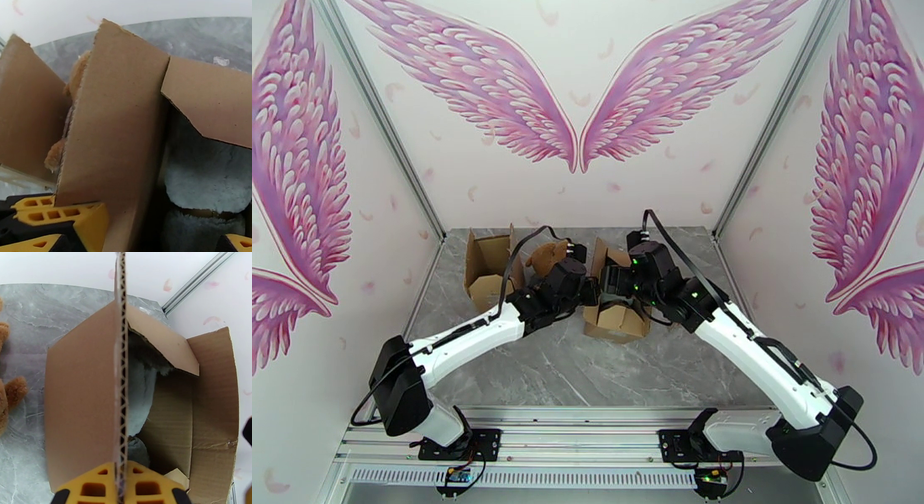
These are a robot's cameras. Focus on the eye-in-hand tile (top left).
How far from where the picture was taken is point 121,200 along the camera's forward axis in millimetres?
166

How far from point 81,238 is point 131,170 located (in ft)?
0.219

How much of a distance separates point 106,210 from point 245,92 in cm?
12.5

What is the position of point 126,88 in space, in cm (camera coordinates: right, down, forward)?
(0.0, -2.5, 15.5)

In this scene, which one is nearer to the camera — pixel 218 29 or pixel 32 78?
pixel 32 78

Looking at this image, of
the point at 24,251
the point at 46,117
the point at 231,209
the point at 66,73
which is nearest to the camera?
the point at 24,251

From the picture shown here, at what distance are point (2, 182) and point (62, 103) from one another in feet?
0.916

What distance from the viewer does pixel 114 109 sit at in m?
0.152

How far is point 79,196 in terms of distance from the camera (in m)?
0.146

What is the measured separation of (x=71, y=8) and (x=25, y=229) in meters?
0.592

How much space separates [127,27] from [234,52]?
0.950 feet

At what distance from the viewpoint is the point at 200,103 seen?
0.476ft

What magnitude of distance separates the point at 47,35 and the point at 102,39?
63.1cm

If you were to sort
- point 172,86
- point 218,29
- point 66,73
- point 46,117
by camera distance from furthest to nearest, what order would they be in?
1. point 66,73
2. point 218,29
3. point 46,117
4. point 172,86

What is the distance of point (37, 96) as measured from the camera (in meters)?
0.411

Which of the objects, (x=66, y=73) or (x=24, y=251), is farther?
(x=66, y=73)

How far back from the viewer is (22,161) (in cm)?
35.5

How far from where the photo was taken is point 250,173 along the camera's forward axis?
0.193 m

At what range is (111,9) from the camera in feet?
1.773

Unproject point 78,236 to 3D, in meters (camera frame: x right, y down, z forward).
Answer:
(-0.028, 0.062, 0.117)

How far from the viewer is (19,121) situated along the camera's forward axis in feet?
1.179

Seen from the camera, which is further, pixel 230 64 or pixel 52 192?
pixel 52 192

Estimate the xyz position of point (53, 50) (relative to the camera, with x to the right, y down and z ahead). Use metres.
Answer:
(-0.229, -0.234, 0.663)
